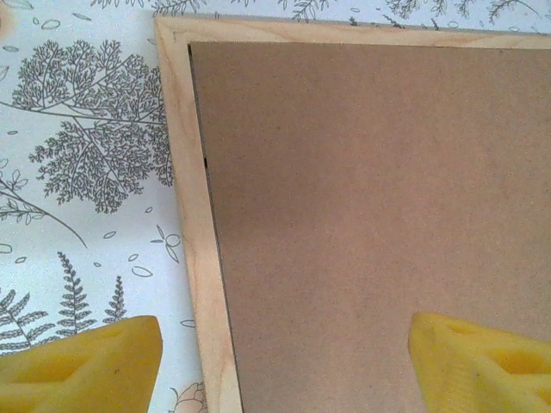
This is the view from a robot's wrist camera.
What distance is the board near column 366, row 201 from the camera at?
195 millimeters.
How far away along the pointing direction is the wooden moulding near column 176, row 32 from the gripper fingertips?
140 millimeters.
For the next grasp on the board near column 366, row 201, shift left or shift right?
Right.
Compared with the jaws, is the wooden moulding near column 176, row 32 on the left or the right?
Left.
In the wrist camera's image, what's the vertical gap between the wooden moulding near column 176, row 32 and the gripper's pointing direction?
Up: 79 millimeters.
